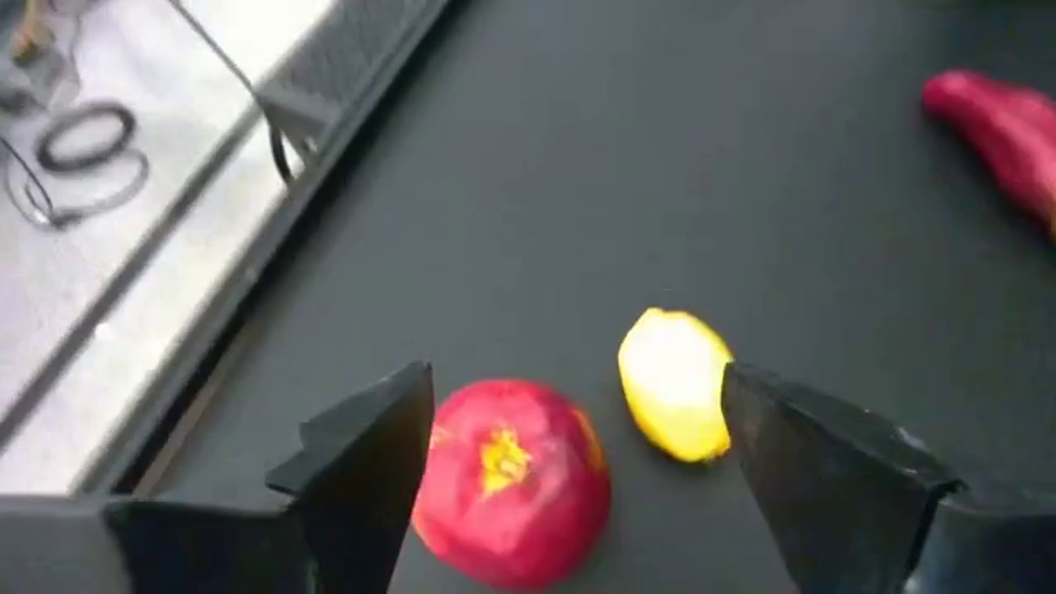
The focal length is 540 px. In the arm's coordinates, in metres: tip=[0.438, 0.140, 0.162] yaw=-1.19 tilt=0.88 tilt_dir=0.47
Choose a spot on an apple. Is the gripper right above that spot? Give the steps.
Apple: pixel (507, 505)
Where the gripper would land: (591, 482)
Gap right in the image ≈ -0.027 m
Gap up in the image ≈ -0.009 m
Image right, in the arm's axes = (cos(yaw), sin(yaw)) = (cos(-1.19), sin(-1.19)) = (0.372, -0.928)
Image up, in the arm's axes = (-sin(yaw), cos(yaw)) = (0.928, 0.372)
Move = gap right × image right + gap up × image up = -0.027 × (0.372, -0.928) + (-0.009) × (0.928, 0.372) = (-0.018, 0.022) m
Target = tip + move = (0.438, 0.140) + (-0.018, 0.022) = (0.420, 0.162) m
Length of the move = √((-0.018)² + 0.022²) = 0.028 m
Lined up (within 0.02 m)? 0.028 ≥ 0.02, so no
